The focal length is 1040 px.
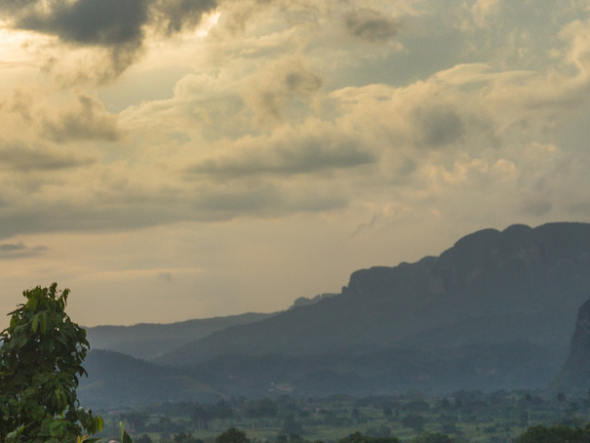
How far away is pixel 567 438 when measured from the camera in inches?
2583

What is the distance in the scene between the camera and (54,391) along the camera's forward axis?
12.3 m

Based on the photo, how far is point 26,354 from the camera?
12528mm

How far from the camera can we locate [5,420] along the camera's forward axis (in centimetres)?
1244

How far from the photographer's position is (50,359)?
12.5 meters

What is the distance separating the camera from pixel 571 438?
6569 cm
